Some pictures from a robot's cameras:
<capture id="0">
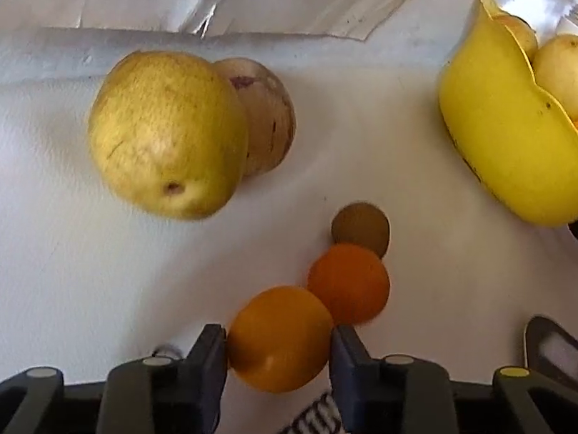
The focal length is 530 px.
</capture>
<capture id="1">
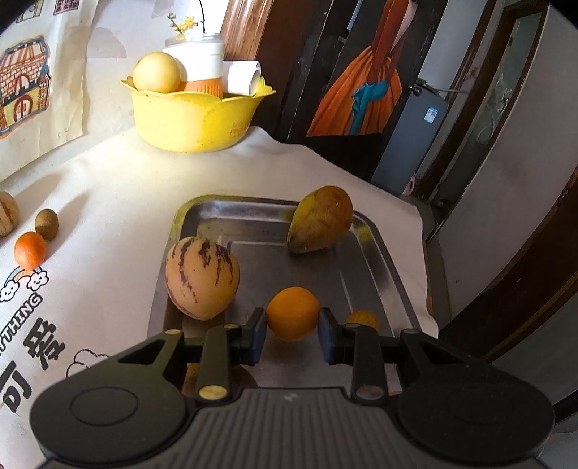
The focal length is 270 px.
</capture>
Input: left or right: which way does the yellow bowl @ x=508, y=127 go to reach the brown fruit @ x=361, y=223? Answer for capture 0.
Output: left
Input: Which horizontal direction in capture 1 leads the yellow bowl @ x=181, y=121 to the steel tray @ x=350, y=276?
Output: right
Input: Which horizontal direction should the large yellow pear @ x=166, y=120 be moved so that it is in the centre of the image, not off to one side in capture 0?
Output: right
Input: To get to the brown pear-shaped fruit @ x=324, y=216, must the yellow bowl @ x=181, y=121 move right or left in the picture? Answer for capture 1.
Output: right
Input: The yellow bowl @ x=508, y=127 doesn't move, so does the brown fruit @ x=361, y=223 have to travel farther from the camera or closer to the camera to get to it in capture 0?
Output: farther
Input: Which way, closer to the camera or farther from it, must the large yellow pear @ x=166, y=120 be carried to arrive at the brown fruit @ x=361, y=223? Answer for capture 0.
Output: farther
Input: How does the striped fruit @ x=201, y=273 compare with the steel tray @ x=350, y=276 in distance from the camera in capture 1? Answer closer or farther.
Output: closer
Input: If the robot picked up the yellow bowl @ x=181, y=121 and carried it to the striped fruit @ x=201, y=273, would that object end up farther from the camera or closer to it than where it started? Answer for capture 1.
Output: closer
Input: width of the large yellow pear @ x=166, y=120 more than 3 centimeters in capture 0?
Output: yes
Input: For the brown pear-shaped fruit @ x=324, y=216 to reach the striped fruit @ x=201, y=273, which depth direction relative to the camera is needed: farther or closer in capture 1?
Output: closer
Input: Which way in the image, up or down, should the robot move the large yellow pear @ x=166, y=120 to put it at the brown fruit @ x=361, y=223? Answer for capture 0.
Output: down
